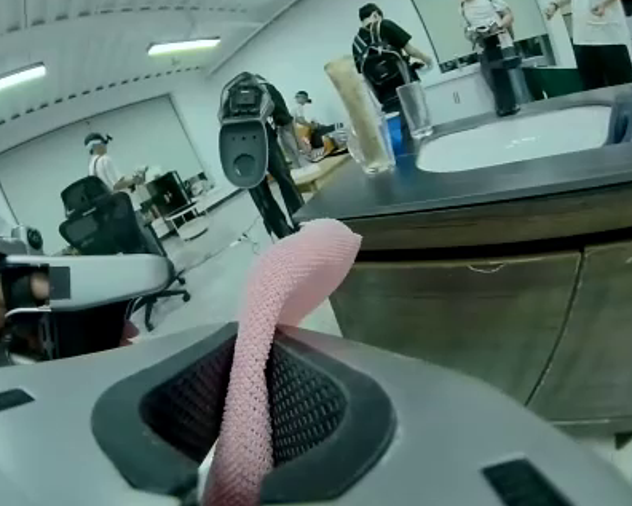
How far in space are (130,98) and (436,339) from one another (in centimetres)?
488.4

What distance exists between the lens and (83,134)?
7.773 feet

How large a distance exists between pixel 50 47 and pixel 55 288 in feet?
10.49

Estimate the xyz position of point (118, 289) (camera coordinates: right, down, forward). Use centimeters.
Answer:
(-11.4, 2.7, 11.5)

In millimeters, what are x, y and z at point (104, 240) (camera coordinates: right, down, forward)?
(-1324, -28, 1170)

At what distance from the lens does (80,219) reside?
3.324ft

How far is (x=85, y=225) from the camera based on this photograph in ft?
3.44

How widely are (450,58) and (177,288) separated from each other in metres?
4.14

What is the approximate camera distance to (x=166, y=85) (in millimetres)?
3236

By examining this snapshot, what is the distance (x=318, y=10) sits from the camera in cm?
254.7

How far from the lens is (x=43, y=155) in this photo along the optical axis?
193.5 centimetres

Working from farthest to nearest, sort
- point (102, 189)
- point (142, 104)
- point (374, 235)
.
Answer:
point (142, 104) > point (102, 189) > point (374, 235)

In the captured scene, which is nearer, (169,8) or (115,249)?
(115,249)

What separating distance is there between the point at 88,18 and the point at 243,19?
7.525 ft

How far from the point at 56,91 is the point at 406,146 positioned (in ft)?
14.08

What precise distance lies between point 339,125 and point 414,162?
373.7 cm

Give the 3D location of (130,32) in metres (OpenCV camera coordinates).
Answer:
(-1.979, -2.488, 1.486)

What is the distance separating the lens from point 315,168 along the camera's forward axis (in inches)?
83.58

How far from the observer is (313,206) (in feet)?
1.36

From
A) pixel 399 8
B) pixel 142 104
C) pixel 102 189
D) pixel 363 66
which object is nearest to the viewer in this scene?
pixel 102 189

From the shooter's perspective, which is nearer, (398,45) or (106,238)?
(106,238)

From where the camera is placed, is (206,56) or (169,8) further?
(206,56)

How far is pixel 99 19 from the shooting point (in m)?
1.04
